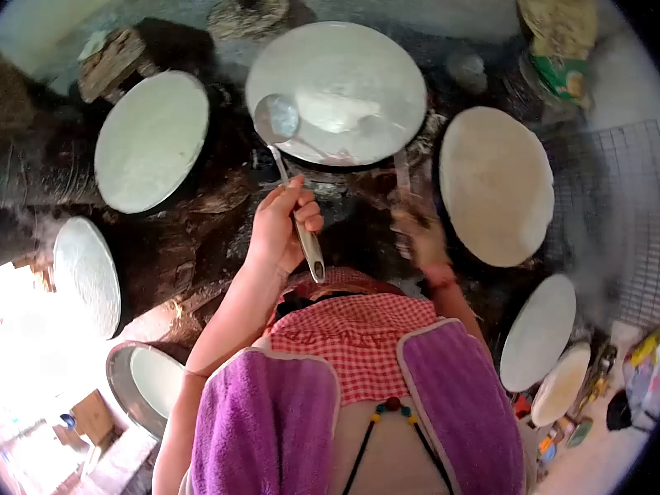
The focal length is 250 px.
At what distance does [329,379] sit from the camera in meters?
0.20

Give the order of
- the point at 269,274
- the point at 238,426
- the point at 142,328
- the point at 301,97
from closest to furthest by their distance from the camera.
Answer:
1. the point at 238,426
2. the point at 269,274
3. the point at 301,97
4. the point at 142,328

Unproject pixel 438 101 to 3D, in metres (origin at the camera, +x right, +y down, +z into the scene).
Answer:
(0.637, -0.821, 1.177)

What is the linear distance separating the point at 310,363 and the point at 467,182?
47.5cm

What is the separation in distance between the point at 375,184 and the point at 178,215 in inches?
31.46

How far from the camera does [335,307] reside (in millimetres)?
363

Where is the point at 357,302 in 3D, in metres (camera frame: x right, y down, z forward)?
(0.041, 0.080, 0.368)

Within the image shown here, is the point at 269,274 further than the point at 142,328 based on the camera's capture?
No

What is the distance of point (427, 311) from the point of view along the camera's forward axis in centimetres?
32.9

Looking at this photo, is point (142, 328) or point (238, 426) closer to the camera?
point (238, 426)

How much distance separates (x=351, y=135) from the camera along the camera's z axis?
1.487ft

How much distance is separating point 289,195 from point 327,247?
3.081 ft

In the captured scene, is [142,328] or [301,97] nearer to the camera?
[301,97]

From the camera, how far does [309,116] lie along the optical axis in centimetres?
44.4

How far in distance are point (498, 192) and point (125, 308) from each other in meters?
1.02

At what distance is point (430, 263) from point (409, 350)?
205 millimetres

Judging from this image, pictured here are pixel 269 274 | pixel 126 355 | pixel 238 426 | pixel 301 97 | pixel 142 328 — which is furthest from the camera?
pixel 142 328

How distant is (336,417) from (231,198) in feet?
2.58

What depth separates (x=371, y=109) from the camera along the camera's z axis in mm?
445

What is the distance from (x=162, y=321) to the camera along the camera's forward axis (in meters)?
1.32

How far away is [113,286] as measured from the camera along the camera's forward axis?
47.5cm

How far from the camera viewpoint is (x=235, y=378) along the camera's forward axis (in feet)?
0.60

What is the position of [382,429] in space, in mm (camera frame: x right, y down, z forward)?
(47, 151, 168)
